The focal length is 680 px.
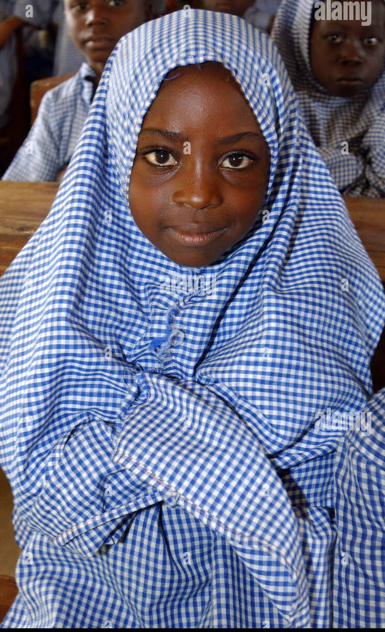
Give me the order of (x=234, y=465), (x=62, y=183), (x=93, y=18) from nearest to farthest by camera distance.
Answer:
(x=234, y=465)
(x=62, y=183)
(x=93, y=18)

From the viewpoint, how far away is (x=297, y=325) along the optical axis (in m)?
0.73

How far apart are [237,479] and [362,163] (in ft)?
3.05

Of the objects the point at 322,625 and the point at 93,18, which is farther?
the point at 93,18

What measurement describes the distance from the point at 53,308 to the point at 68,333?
32 millimetres

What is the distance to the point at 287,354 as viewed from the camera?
0.71 m

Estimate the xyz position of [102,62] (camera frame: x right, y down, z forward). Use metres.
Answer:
(-0.20, -0.56, 1.49)

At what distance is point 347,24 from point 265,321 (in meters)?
0.93

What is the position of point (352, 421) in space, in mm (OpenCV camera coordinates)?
(169, 111, 721)

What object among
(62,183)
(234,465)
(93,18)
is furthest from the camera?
(93,18)

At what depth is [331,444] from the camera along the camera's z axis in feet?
2.41

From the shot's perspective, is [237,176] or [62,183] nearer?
[237,176]

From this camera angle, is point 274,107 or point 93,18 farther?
point 93,18

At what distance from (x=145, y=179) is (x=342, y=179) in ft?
2.53

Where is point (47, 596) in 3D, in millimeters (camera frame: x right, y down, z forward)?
(-160, 309, 753)

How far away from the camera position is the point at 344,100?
4.96ft

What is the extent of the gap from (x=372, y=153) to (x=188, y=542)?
3.10ft

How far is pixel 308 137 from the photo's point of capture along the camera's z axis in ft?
2.72

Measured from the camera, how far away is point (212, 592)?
716mm

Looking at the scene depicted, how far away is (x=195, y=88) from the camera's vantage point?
2.17 ft

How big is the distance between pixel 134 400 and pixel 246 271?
19 cm

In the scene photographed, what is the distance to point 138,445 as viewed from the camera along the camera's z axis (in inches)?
26.7

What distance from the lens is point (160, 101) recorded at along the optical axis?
0.68m
